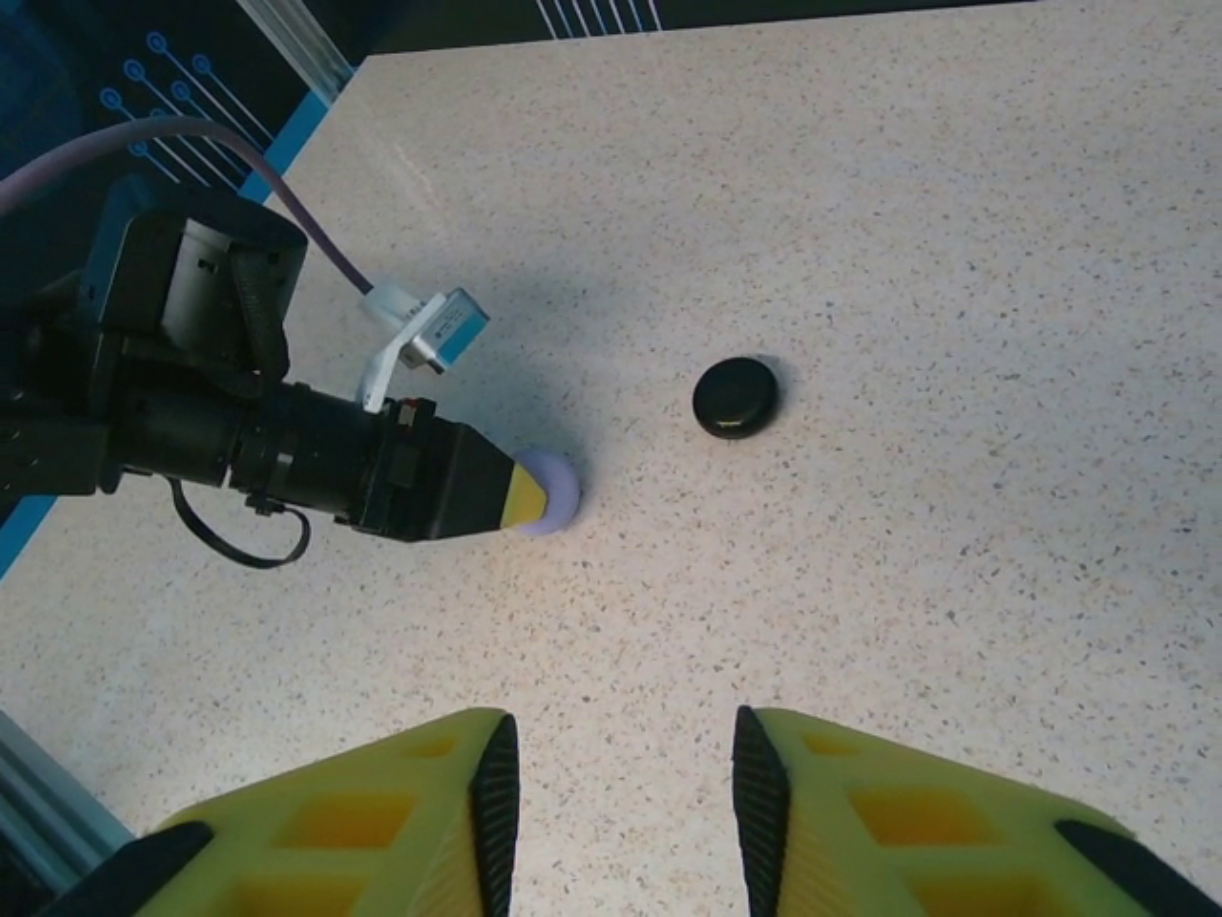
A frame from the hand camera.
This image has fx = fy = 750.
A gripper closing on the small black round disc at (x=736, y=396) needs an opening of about 4.7 centimeters.
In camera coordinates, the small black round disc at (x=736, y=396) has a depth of 41.2 centimeters.
